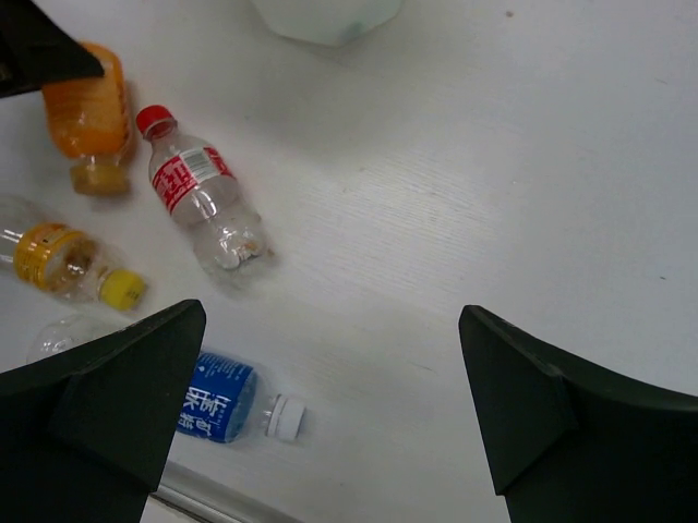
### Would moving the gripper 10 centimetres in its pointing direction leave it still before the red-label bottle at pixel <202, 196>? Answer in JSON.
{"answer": true}

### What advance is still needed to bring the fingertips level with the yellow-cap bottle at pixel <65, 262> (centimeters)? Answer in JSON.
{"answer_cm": 13.9}

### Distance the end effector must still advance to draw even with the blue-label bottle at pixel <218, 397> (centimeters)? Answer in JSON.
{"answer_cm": 3.9}

